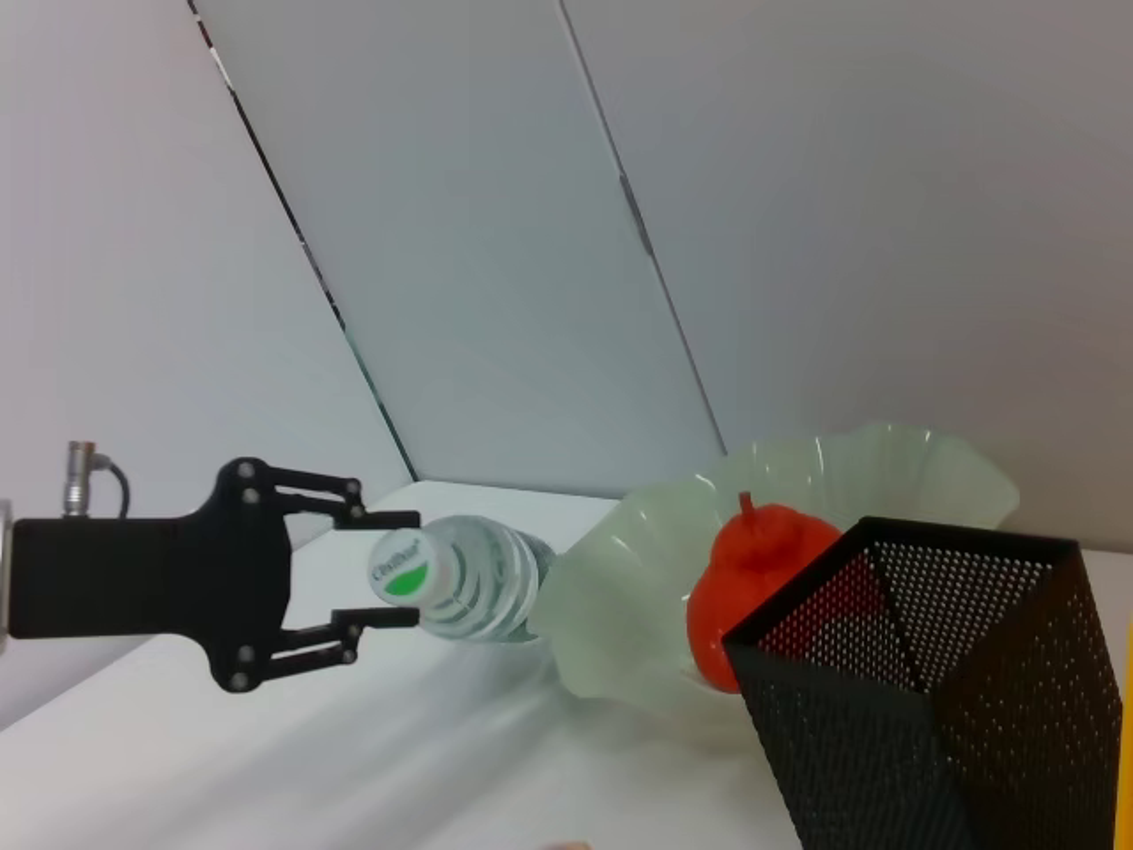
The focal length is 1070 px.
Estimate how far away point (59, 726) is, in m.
0.744
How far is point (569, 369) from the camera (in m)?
0.720
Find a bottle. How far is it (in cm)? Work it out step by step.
Position in the image: (473, 574)
Endpoints: (442, 637), (472, 516)
Apparent span = sqrt((472 - 442)^2 + (637 - 516)^2) = 125 px
Real span: about 5.8 cm
Distance = focal length * real span / apparent span = 1070 * 5.8 / 125 = 49.6 cm
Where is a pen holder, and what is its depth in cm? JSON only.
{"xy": [969, 735], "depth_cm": 25.9}
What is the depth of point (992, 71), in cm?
41.7
